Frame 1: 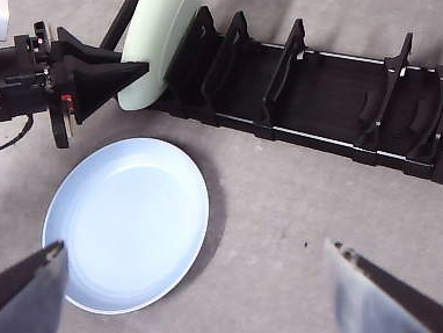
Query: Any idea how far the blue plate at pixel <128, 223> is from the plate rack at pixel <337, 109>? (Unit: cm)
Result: Around 26.2 cm.
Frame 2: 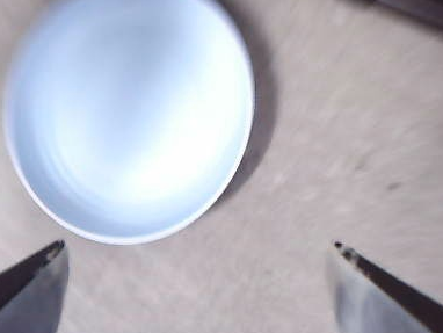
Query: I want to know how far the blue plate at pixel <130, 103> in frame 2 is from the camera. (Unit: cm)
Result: It's 40.0 cm away.
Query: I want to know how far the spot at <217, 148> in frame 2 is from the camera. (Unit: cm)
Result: Approximately 37.8 cm.
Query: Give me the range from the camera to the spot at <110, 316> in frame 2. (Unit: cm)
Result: I'd estimate 40.2 cm.
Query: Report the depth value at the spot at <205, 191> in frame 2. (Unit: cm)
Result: The camera is 36.7 cm from the spot at <205, 191> in frame 2.
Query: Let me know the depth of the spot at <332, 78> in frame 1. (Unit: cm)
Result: Around 58.0 cm.
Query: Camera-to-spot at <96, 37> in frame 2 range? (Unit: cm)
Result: It's roughly 40.5 cm from the lens.
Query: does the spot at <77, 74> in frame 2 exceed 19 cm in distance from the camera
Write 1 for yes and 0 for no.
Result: 1
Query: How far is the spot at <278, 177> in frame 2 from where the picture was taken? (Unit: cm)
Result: Estimated at 37.1 cm.
